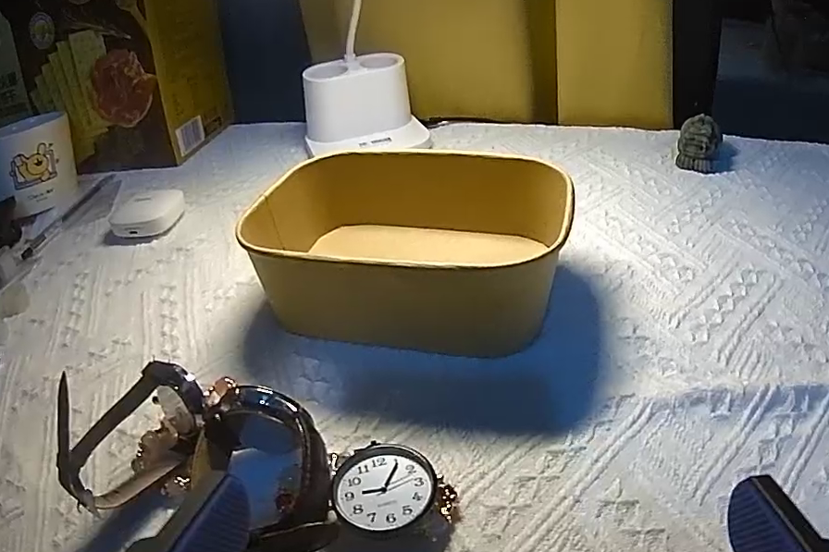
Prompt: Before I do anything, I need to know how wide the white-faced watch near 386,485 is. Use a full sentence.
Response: The true width of the white-faced watch near 386,485 is 45 mm.

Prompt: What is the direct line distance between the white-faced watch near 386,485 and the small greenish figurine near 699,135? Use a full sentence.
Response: A string stretched from the white-faced watch near 386,485 to the small greenish figurine near 699,135 would measure 353 mm.

